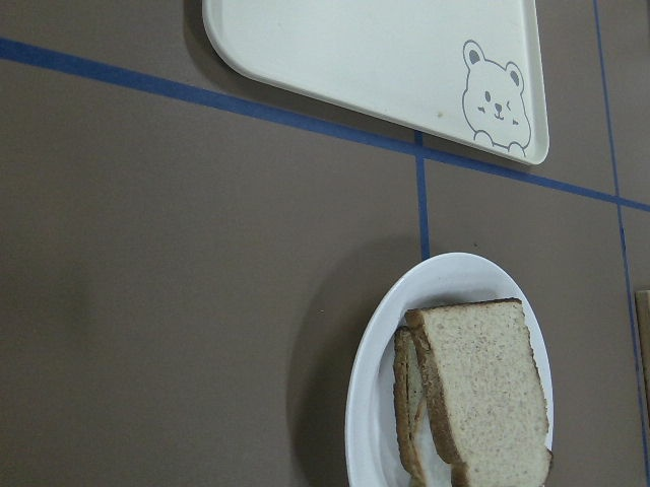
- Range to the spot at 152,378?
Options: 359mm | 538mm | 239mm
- 239mm
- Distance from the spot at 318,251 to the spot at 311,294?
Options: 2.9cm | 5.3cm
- 2.9cm
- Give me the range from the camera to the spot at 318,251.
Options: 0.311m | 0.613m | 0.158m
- 0.311m
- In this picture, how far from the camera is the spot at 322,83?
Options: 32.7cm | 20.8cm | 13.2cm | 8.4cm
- 32.7cm
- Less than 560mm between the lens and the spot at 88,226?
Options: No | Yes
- Yes
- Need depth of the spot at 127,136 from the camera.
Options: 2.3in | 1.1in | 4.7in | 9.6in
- 9.6in
